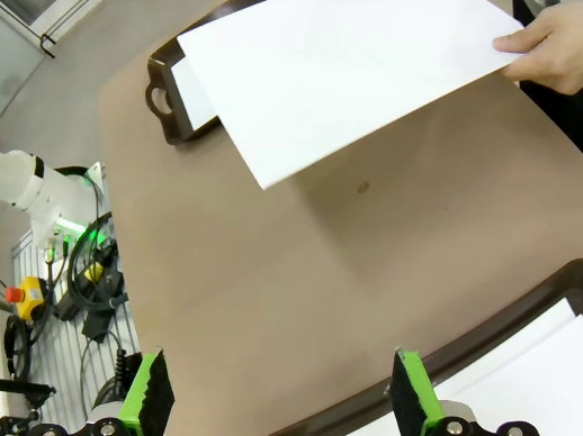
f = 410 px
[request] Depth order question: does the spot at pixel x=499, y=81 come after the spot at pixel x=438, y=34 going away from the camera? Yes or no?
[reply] yes
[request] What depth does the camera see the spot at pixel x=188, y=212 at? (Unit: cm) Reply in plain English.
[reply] It's about 55.8 cm away.
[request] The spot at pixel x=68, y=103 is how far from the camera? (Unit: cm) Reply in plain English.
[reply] Around 282.3 cm.
